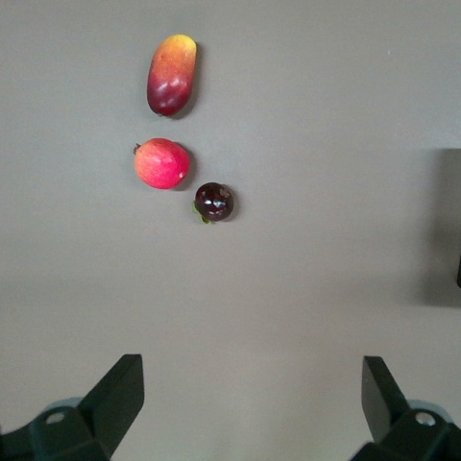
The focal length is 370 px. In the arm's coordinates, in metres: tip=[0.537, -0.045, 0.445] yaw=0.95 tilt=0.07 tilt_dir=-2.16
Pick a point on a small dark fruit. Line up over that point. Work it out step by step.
Small dark fruit: pixel (213, 202)
Spot straight below the gripper: (290, 247)
Offset right in the picture ≈ -0.113 m
Offset up in the picture ≈ 0.077 m
Picture right, in the arm's axes = (cos(yaw), sin(yaw)) = (cos(0.95), sin(0.95)) = (0.582, 0.813)
Picture up, in the arm's axes = (-sin(yaw), cos(yaw)) = (-0.813, 0.582)
Move = offset right × picture right + offset up × picture up = -0.113 × (0.582, 0.813) + 0.077 × (-0.813, 0.582) = (-0.128, -0.047) m
Goal = tip + move = (0.537, -0.045) + (-0.128, -0.047) = (0.409, -0.092) m
Distance to move = √((-0.128)² + (-0.047)²) = 0.136 m
Lined up before moving (within 0.02 m)? 0.136 ≥ 0.02, so no
